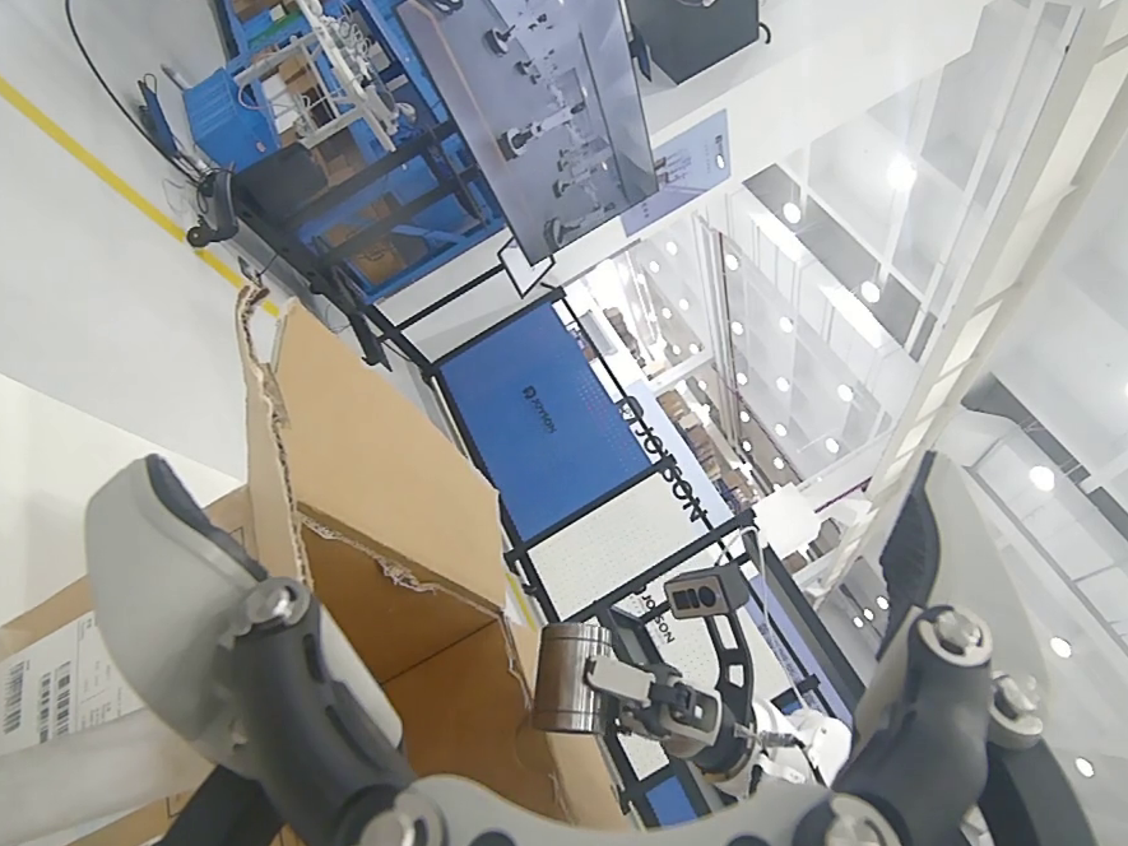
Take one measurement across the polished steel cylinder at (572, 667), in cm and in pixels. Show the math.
True size: about 7.4 cm
Edges: (572, 623), (572, 733)
Size in pixels = 733 - 623 = 110 px
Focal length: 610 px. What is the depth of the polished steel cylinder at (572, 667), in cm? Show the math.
Depth = focal length * true size / size in pixels = 610 * 7.4 / 110 = 41.0 cm
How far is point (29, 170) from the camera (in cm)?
144.8
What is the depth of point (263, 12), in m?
4.218
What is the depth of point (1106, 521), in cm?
573.4
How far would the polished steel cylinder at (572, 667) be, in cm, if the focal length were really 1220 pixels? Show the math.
Depth = focal length * true size / size in pixels = 1220 * 7.4 / 110 = 82.1 cm
